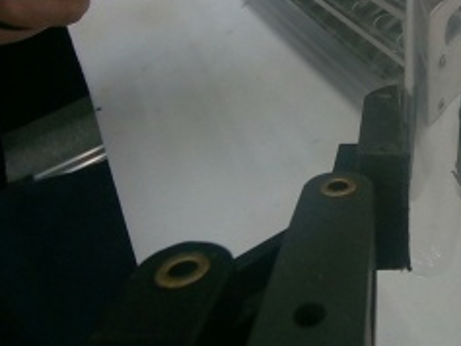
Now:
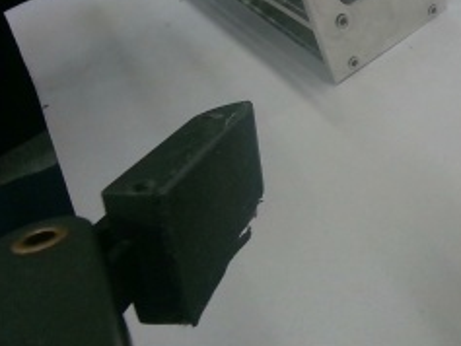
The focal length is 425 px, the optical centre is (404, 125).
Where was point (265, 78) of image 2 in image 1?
[337, 108]
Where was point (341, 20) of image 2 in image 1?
[442, 62]
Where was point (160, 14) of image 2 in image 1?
[221, 20]
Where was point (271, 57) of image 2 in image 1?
[342, 83]
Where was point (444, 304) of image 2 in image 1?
out of view
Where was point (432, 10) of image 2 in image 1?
out of view
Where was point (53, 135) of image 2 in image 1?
[108, 144]
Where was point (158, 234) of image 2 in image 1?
on the gripper
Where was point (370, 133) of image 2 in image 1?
hidden
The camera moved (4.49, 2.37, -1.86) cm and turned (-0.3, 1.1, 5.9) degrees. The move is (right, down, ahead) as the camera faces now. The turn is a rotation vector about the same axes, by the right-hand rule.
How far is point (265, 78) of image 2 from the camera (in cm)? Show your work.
Match in image 1: (337, 108)
Lens distortion: small
With the camera's turn undone = (337, 108) rotated by (0.3, -1.1, -5.9) degrees = (327, 113)
Disparity in x = 327 - 265 = 62 px
Pixels from centre = 327 - 404 = -77 px
Depth = (focal length * move right - pixels from centre * move ahead) / disparity = (425 * 4.49 - (-77) * (-1.86)) / 62 = (1908.25 - 143.22) / 62 = 1765.03 / 62 = 28.5 cm
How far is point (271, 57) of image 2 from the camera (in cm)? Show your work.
Match in image 1: (342, 83)
Lens distortion: small
With the camera's turn undone = (342, 83) rotated by (0.3, -1.1, -5.9) degrees = (330, 88)
Disparity in x = 330 - 271 = 59 px
Pixels from centre = 330 - 404 = -74 px
Depth = (focal length * move right - pixels from centre * move ahead) / disparity = (425 * 4.49 - (-74) * (-1.86)) / 59 = (1908.25 - 137.64) / 59 = 1770.61 / 59 = 30.0 cm
